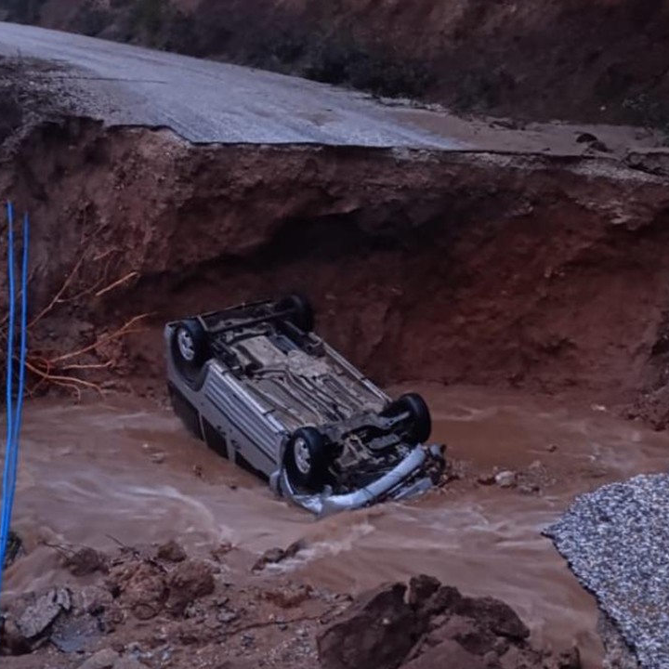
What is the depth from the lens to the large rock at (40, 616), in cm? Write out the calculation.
Opposite edges: (19, 633), (68, 590)
Real size parallel to the image plane ≈ 37.3 cm
Apparent size = √((68 - 19)² + (633 - 590)²) = 65 px
Focal length ≈ 1230 px
Depth = focal length · real size / apparent size = 1230 · 37.3 / 65 = 705.8 cm
